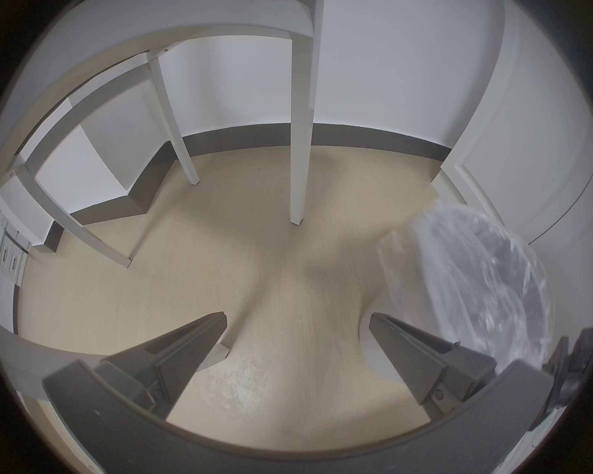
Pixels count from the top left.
Point [296, 214] lies at roughly 36.5 centimeters from the camera.
The estimated depth of point [172, 188] from the camera is 45.3 centimeters.
Point [360, 258] is at a depth of 36.0 centimeters.
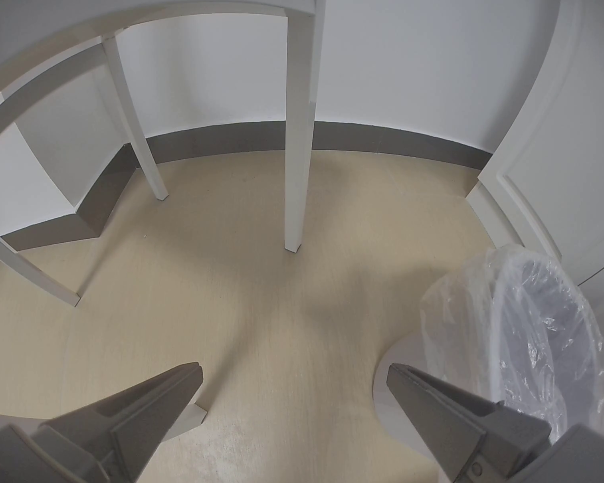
Point [417, 242] lies at roughly 44.7 centimeters from the camera.
The estimated depth of point [331, 212] from the camera is 47.5 centimeters.
Point [291, 398] is at a depth of 24.8 centimeters.
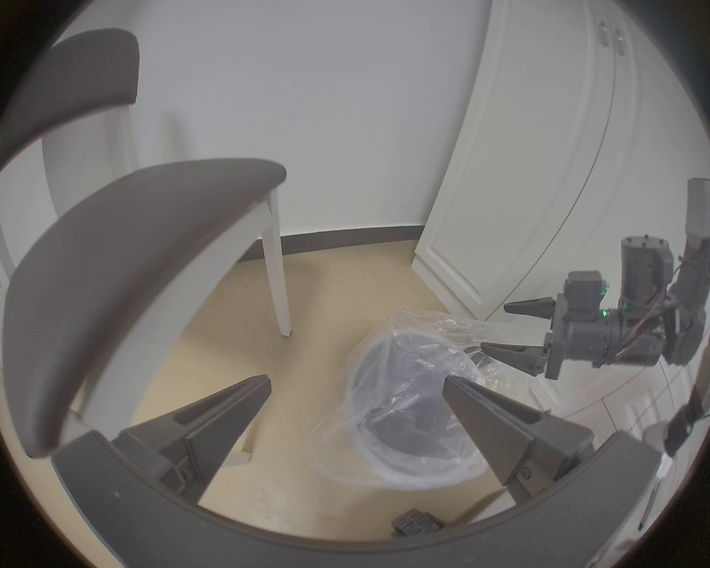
Point [248, 181] lies at roughly 16.7 centimeters from the camera.
The estimated depth of point [426, 114] from the camera is 55.9 centimeters.
Point [468, 268] is at a depth of 57.2 centimeters.
